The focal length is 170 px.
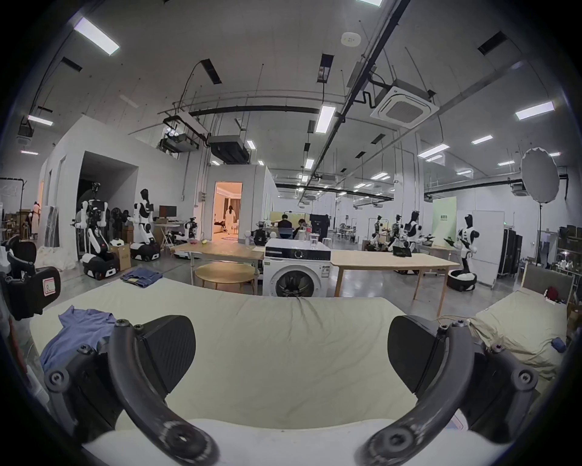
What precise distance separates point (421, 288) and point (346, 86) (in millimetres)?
5592

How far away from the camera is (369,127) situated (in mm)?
5828

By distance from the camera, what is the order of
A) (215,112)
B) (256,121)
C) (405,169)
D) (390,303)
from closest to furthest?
(390,303)
(215,112)
(405,169)
(256,121)

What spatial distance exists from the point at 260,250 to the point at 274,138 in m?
7.54

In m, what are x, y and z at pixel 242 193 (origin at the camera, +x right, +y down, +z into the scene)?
(-1.820, -1.487, 6.254)

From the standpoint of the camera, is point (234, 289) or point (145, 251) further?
point (145, 251)

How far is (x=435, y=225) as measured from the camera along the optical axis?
3.95m

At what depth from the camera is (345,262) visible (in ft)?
4.97

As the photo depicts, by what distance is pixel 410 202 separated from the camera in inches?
215.31

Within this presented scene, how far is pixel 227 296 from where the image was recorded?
1019mm

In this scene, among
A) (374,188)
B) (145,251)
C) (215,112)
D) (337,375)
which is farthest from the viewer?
(374,188)

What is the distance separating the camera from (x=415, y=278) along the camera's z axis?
320.7 centimetres

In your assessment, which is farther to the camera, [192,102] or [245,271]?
[192,102]

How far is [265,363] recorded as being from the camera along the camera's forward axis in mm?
495

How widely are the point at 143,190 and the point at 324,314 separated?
4.12 metres

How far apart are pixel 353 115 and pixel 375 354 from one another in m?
7.09

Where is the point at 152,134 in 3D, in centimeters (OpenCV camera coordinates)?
(-493.3, -350.7, 414.7)

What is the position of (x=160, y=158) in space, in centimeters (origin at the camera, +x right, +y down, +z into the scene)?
(-420.2, -238.2, 415.6)

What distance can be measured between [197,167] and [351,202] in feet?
22.94

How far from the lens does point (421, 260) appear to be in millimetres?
1703

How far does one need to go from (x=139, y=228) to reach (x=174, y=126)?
340.3cm

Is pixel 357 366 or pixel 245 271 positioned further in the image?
pixel 245 271

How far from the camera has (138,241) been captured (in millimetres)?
2923
